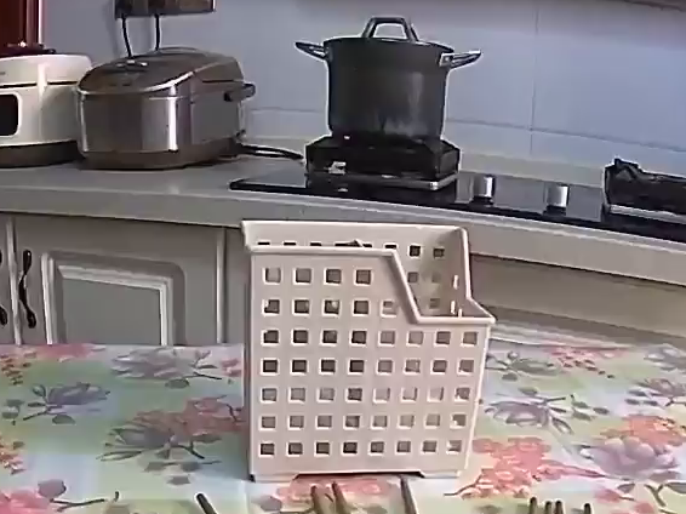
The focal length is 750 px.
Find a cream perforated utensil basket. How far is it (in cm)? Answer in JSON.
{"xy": [365, 320], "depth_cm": 42.3}
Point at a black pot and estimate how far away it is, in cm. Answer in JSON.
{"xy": [384, 85], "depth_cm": 105.6}
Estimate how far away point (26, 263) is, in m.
1.162
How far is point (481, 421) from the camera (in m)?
0.551
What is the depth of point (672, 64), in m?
1.156
